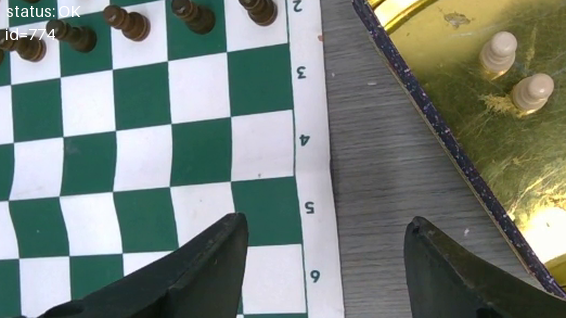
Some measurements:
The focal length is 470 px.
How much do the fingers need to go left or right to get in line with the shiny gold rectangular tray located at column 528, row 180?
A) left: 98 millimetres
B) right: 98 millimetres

B)

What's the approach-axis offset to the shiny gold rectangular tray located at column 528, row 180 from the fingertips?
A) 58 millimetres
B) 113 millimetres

A)

